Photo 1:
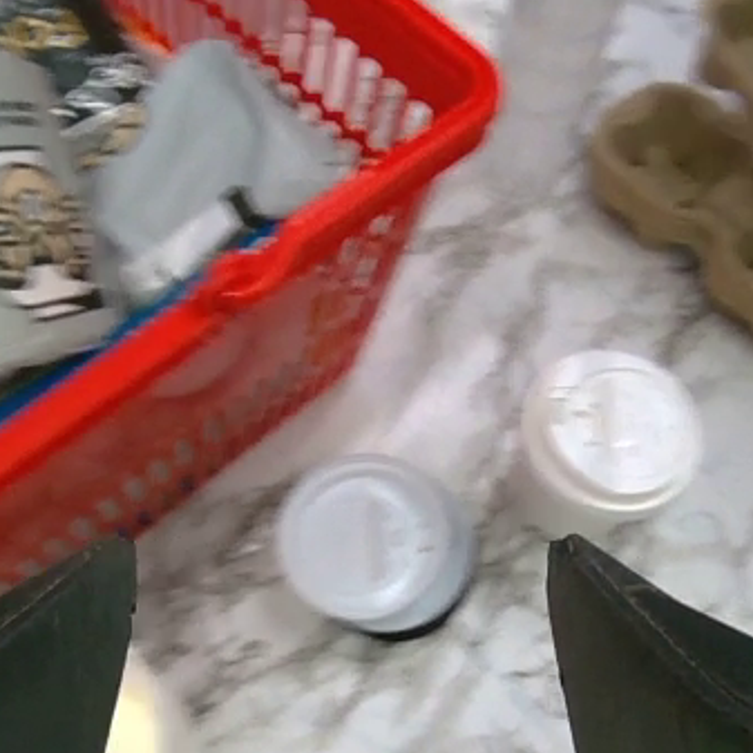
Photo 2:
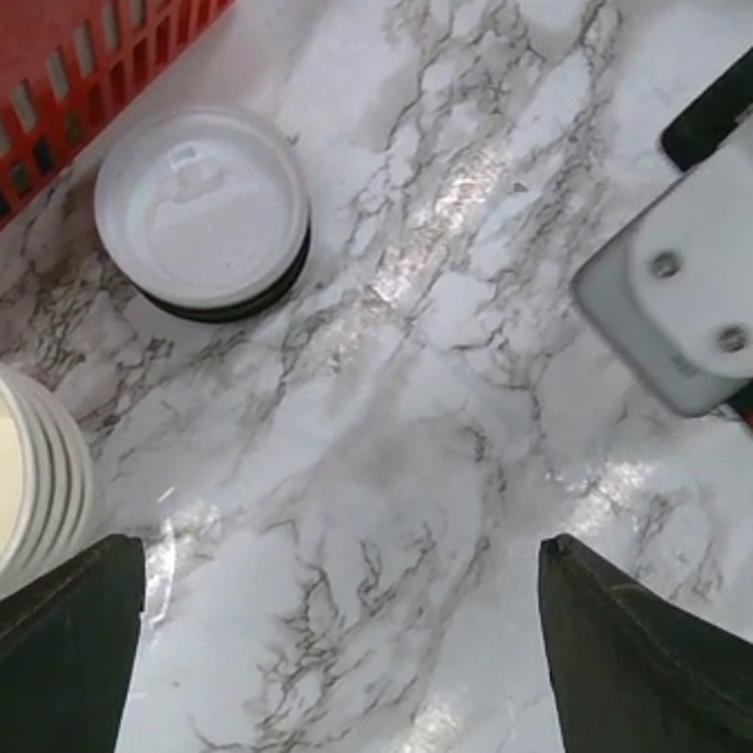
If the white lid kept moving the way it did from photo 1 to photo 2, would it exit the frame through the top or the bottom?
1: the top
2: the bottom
1
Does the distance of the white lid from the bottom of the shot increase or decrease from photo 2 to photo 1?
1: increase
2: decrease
2
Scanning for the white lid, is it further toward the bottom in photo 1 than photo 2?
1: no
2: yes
2
